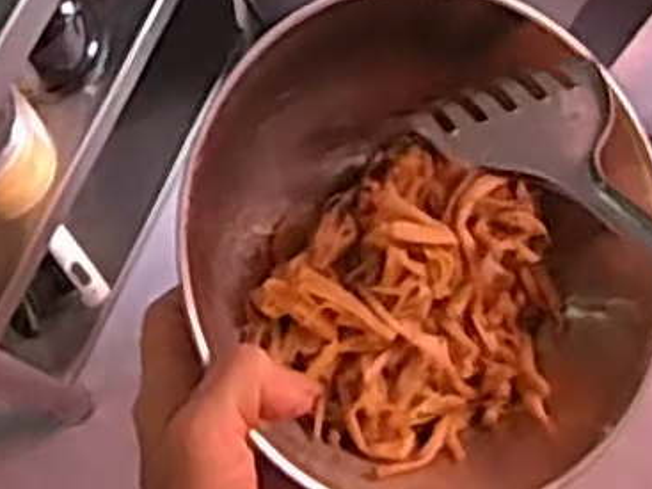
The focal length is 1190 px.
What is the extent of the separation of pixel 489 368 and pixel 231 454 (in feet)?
0.43

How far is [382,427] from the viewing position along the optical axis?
0.44 meters

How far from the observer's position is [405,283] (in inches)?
17.05

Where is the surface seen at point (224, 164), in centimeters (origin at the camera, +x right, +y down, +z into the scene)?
(-3.7, -2.9, 43.1)

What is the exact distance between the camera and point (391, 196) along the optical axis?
447mm

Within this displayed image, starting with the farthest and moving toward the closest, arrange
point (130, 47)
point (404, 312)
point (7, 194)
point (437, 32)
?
point (130, 47)
point (7, 194)
point (437, 32)
point (404, 312)

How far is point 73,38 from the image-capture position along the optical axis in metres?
0.80

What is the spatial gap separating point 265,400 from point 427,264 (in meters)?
0.09

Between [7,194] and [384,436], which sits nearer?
[384,436]

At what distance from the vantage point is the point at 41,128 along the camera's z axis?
783 millimetres

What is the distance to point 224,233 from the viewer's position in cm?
44.2

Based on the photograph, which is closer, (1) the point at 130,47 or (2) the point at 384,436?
(2) the point at 384,436

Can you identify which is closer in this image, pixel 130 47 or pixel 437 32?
pixel 437 32

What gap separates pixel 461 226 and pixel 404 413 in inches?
2.84

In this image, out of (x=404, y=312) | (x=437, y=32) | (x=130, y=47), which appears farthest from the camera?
(x=130, y=47)

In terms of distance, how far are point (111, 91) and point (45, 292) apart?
0.960 ft

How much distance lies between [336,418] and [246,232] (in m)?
0.08

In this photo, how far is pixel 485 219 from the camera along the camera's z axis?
45.6 cm

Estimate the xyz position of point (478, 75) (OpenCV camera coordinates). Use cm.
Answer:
(6.2, -6.8, 47.8)

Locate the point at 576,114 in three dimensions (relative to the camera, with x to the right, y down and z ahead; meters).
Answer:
(0.080, -0.042, 0.380)

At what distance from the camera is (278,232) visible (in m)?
0.46

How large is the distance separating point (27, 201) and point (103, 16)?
0.14 metres

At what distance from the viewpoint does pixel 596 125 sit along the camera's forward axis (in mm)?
374
